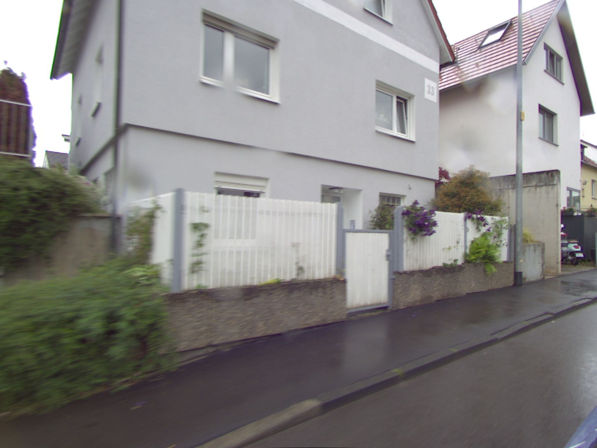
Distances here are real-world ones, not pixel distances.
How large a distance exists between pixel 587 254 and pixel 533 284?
23.9 ft

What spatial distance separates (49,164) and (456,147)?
14.4 meters

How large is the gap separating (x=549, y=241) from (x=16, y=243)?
472 inches

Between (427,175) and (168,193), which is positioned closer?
(168,193)

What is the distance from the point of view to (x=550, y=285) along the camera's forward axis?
8.27 meters

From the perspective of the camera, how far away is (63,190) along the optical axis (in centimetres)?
508

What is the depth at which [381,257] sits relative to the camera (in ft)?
19.1

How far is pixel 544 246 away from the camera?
1030 cm

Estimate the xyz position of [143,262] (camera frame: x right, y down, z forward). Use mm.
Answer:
(-1870, 441, 4559)

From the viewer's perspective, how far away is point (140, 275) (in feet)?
13.5

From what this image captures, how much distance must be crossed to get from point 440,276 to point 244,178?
12.9 feet

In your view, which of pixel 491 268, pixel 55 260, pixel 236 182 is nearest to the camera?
pixel 55 260

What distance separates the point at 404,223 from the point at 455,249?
166cm

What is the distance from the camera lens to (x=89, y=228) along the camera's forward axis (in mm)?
5724

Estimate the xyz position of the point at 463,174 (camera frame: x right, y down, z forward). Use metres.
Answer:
(4.31, -1.25, 9.48)

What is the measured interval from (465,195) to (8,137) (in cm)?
1019

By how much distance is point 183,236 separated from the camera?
389 centimetres

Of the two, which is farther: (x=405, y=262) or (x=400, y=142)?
(x=400, y=142)

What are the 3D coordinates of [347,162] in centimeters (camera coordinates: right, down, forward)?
(111, -134, 833)

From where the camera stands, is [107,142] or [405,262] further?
[107,142]

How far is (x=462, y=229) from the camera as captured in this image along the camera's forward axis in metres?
7.09

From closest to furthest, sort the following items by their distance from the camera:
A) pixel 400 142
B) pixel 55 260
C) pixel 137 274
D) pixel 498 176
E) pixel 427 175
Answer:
pixel 137 274, pixel 55 260, pixel 400 142, pixel 427 175, pixel 498 176

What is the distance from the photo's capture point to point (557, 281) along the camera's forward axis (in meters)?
8.81
